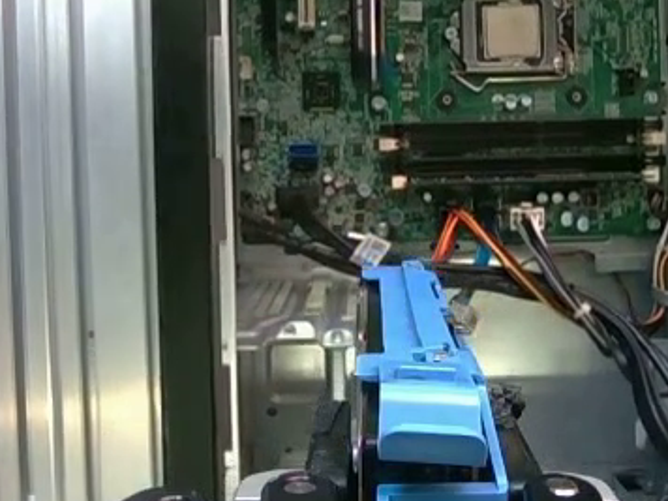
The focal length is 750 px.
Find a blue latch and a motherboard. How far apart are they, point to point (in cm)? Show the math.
Blue latch: at (415, 333), depth ≈ 17.7 cm
Motherboard: at (449, 14), depth ≈ 42.4 cm
Offset in the image plane ≈ 12.4 cm
Depth offset = 42.4 - 17.7 = 24.7 cm
Straight-line distance = √(offset in the image plane² + depth offset²) = √(12.4² + 24.7²) = 27.6 cm
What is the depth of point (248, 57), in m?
0.418
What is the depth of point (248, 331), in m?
0.302
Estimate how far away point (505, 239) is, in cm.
41.4
